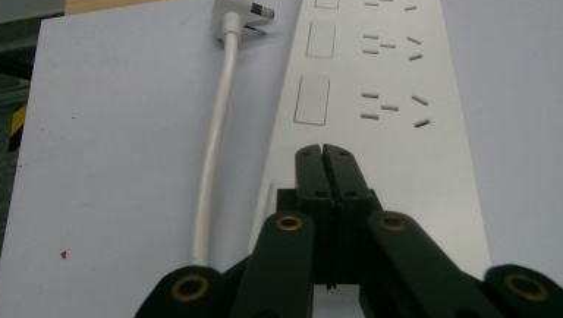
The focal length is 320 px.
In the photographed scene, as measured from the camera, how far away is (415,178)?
127mm

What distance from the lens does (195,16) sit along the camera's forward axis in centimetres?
22.6

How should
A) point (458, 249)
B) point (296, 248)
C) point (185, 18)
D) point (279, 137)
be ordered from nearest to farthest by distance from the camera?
point (296, 248) → point (458, 249) → point (279, 137) → point (185, 18)

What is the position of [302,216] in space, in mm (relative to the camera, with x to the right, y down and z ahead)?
(5, 13, 74)

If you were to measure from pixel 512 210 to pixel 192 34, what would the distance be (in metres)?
0.212

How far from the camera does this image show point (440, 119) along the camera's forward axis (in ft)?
0.469

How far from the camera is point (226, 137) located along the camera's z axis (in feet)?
0.561

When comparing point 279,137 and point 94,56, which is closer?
point 279,137

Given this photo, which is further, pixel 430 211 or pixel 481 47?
pixel 481 47

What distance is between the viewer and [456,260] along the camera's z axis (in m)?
0.109

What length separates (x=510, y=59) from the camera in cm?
19.8

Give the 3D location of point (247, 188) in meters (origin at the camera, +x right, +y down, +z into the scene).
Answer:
(-0.016, 0.014, 0.154)

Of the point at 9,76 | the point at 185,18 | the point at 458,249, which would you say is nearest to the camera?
the point at 458,249

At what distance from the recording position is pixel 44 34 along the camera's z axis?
21.6cm

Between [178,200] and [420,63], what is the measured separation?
0.139 meters

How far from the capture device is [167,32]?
0.714ft

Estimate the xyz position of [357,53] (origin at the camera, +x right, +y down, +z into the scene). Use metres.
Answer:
(0.040, -0.056, 0.167)

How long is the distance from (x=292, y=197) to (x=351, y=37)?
0.120m

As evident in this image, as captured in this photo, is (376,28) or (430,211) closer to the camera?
(430,211)

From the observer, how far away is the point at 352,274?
8.0 centimetres

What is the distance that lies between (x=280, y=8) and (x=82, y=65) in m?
0.138

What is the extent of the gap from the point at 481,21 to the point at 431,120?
13.4 cm
